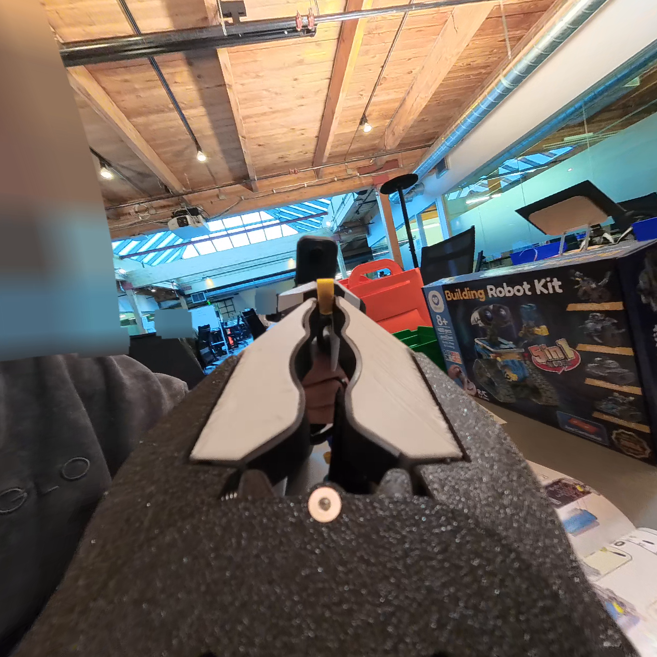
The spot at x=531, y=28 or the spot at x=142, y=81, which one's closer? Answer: The spot at x=142, y=81 is closest.
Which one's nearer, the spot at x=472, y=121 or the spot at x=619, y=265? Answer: The spot at x=619, y=265, it seems.
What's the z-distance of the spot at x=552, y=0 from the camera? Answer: The spot at x=552, y=0 sits about 10.2 feet away.
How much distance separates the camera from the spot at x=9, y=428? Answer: Approximately 0.9 feet.
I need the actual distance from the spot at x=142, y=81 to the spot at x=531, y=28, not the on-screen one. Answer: I get 15.1 feet.
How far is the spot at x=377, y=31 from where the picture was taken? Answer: Approximately 9.5 feet.
